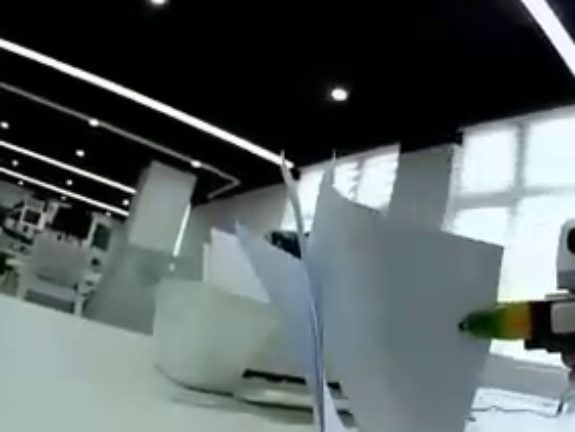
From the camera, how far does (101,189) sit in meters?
6.340

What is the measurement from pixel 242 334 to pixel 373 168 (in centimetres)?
379.7

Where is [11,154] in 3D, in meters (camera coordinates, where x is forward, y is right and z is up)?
(5.794, -4.405, 1.053)

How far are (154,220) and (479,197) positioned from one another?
4.326 m

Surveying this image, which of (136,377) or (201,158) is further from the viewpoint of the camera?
(201,158)

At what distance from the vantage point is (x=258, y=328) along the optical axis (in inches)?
21.98

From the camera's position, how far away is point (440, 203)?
10.837 feet

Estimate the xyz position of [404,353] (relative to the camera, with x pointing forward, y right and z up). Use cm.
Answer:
(25.5, 7.3, -8.6)

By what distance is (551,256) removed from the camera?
7.695 feet

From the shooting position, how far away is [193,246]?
21.243ft

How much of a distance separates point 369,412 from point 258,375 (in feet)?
1.388

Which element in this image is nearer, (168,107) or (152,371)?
(152,371)

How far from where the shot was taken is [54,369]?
0.433 m

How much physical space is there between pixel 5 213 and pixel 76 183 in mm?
1326

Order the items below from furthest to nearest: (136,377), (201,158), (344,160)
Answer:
(201,158)
(344,160)
(136,377)

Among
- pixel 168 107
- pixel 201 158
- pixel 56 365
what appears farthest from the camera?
pixel 201 158

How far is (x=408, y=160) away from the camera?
3784 millimetres

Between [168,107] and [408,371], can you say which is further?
[168,107]

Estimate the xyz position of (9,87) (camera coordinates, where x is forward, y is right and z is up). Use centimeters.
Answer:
(432.1, -342.7, 164.0)

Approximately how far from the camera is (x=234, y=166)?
19.311 feet

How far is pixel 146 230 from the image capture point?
5.737 metres

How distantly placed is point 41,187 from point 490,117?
6.378 m

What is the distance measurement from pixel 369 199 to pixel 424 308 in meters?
3.892
